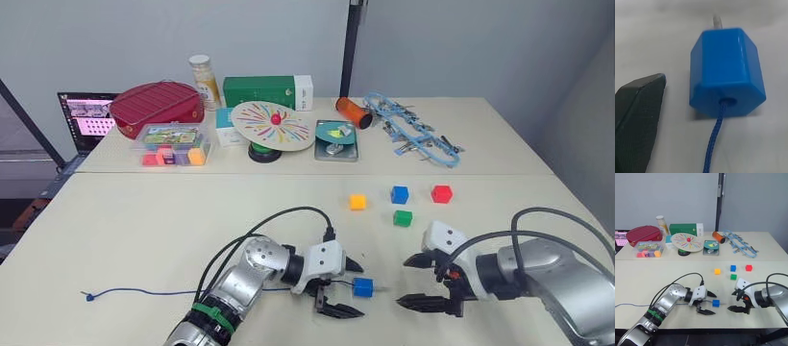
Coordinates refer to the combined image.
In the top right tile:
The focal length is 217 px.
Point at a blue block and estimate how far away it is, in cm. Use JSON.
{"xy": [725, 71], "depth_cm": 8.2}
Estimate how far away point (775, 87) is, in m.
0.108
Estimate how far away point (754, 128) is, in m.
0.095
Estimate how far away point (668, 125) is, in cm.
9.8
